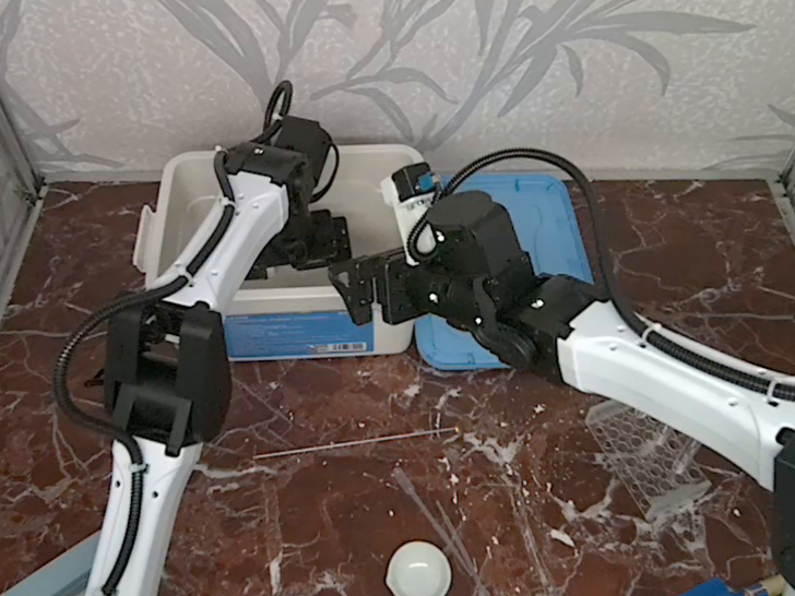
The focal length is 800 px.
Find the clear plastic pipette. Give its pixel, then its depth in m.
(399, 475), 0.931 m
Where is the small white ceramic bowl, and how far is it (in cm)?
(418, 575), 84.7 cm
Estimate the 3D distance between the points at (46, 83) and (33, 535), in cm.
61.5
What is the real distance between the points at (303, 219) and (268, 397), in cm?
24.4
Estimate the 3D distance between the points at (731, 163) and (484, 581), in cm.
79.2
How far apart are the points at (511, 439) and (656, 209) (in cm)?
45.3
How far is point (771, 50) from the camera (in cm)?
111.7
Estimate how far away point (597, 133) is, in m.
1.24
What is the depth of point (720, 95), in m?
1.18
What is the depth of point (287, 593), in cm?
84.9
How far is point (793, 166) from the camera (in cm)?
125.2
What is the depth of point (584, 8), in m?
1.07
